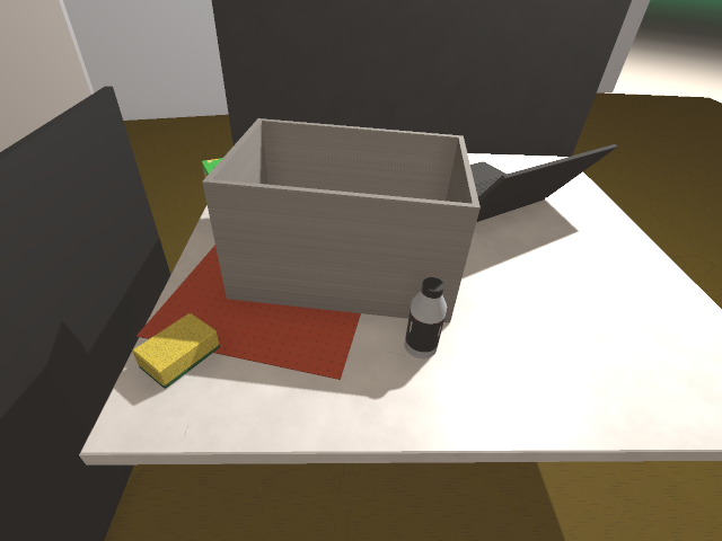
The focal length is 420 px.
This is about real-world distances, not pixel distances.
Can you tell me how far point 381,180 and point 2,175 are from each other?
0.701 meters

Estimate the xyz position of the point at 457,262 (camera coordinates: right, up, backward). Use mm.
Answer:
(142, 12, -613)

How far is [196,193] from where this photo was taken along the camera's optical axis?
8.571ft

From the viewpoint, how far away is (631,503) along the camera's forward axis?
4.164 ft

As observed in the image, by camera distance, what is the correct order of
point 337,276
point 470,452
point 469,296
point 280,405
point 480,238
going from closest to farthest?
point 470,452 < point 280,405 < point 337,276 < point 469,296 < point 480,238

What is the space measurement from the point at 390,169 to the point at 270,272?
1.032 ft

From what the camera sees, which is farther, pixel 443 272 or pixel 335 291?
pixel 335 291

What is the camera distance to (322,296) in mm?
686

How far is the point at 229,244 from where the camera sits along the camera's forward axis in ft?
2.089

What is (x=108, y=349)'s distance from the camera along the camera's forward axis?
1.132 meters

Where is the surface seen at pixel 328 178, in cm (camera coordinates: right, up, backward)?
(-6.4, 18.3, -82.8)

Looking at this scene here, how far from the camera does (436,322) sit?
587 millimetres

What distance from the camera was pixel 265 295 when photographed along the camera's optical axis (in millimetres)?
697

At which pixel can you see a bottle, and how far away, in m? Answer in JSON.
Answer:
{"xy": [425, 319], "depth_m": 0.582}

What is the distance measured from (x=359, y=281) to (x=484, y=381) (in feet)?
0.781

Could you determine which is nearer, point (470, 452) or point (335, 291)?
point (470, 452)

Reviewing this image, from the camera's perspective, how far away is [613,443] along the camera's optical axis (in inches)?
21.23

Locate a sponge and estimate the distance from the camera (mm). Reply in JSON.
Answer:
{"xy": [176, 349], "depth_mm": 574}

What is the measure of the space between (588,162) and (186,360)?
2.833 ft
